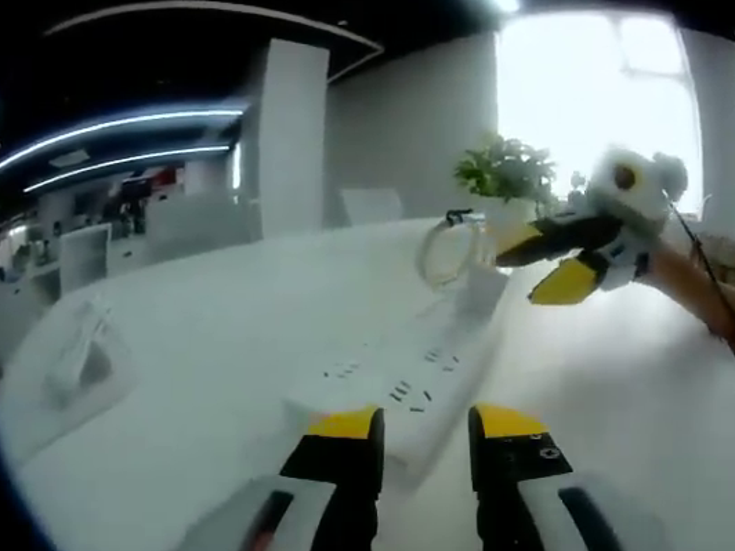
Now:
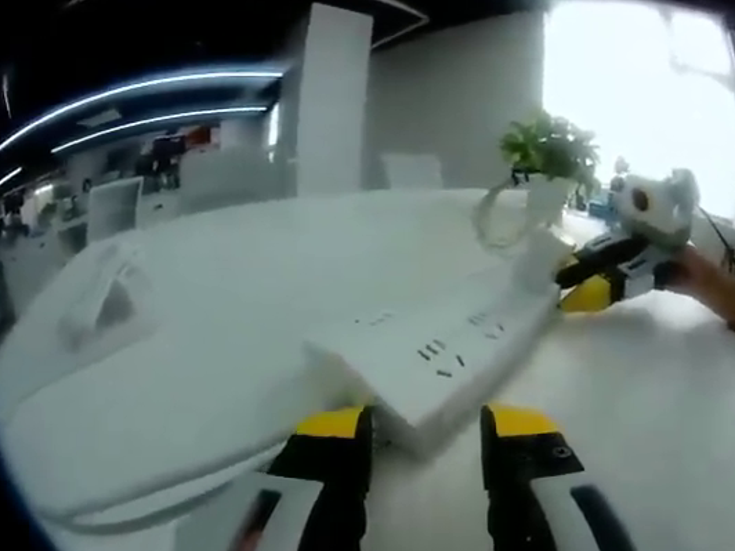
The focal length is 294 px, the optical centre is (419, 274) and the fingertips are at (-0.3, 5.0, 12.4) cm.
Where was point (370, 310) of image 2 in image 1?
[338, 360]
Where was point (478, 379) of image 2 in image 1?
[447, 411]
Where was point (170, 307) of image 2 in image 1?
[147, 362]
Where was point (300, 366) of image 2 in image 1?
[278, 419]
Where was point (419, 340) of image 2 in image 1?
[389, 383]
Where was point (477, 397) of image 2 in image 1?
[447, 428]
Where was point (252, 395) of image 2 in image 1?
[233, 449]
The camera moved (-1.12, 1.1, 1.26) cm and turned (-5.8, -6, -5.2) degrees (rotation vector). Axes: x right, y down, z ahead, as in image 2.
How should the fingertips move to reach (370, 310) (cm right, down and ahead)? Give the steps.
In image 1: (338, 360)
Lens distortion: small
With the camera's turn undone = (338, 360) rotated by (5.8, 6, 5.2) degrees = (366, 321)
Shift in y = 321 - 310 = 11 px
Pixels from centre = 321 - 274 = 47 px
Depth = (focal length × move down - pixels from centre × move ahead) / shift = (294 × 1.1 - 47 × 1.26) / 11 = (323.4 - 59.22) / 11 = 264.18 / 11 = 24.0 cm
Right of the camera = (x - centre x) × depth / focal length = (370 - 419) × 24.0 / 294 = -4.0 cm
Down from the camera = (y - centre y) × depth / focal length = (310 - 274) × 24.0 / 294 = 2.9 cm
From the fingertips = (right, down, depth) - fingertips = (-4.0, 2.9, 24.0) - (-0.3, 5.0, 12.4) = (-3.7, -2.1, 11.6) cm
Is that point where the fingertips would close? no
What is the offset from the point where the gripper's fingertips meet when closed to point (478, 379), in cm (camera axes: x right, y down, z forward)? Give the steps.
In image 1: (447, 411)
Lens distortion: too large to triangulate
Depth by eye ≈ 13.7 cm
Right of the camera ≈ 3.0 cm
Down from the camera ≈ 5.2 cm
From the fingertips = (right, down, depth) - fingertips = (3.0, 5.2, 13.7) - (-0.3, 5.0, 12.4) = (3.3, 0.2, 1.3) cm
Is that point where the fingertips would close? maybe
